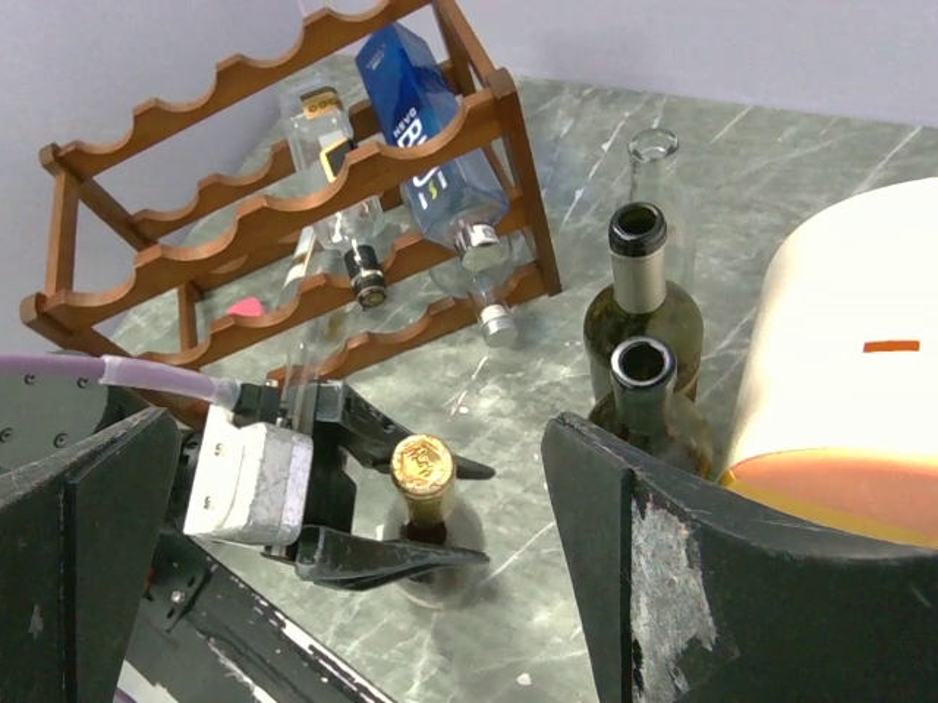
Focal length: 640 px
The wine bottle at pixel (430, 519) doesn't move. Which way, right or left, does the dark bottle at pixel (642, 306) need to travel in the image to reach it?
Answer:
left
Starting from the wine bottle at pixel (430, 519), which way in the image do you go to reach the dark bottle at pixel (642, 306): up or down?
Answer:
up
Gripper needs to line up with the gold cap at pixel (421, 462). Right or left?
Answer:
right
